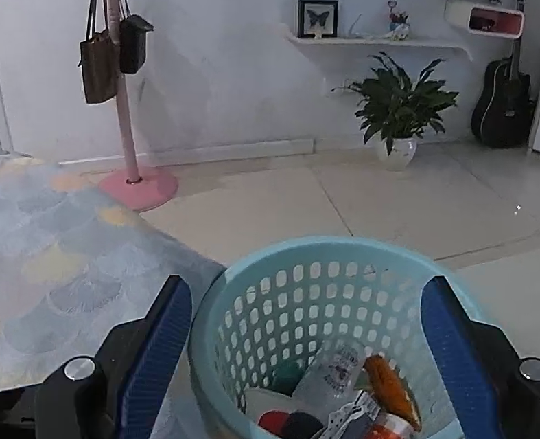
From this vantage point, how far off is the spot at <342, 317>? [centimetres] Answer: Approximately 50 cm
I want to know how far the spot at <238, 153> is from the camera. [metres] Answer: Approximately 2.03 m
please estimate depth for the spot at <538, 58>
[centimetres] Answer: Approximately 201 cm
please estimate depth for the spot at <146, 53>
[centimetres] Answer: Approximately 169 cm
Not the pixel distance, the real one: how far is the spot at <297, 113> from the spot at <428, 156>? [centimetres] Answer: Approximately 72 cm
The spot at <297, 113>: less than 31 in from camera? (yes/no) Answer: No
